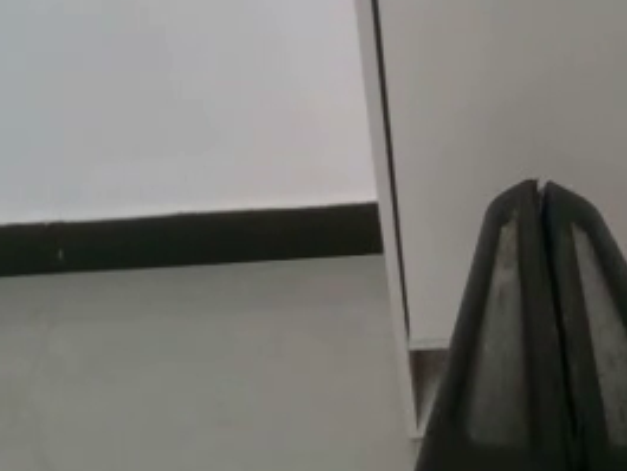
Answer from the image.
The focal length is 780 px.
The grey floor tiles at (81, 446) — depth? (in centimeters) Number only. 89.2
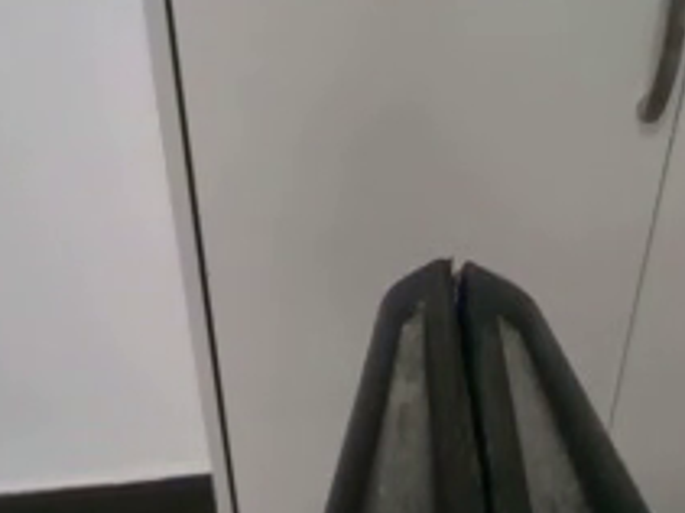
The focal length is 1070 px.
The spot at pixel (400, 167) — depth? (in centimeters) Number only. 59.4
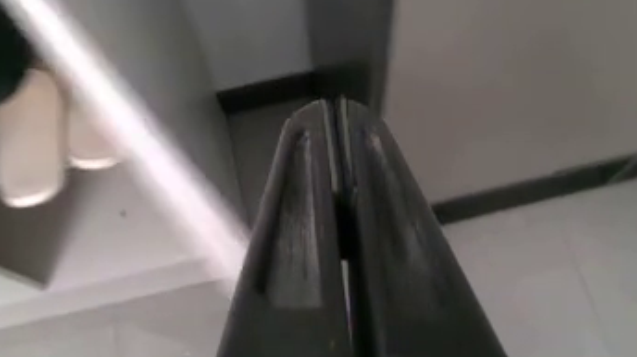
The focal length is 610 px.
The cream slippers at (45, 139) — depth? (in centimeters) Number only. 64.9
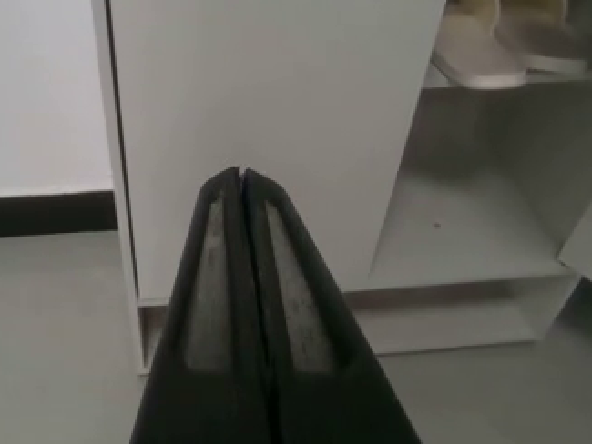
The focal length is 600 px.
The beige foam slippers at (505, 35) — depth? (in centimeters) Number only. 70.5
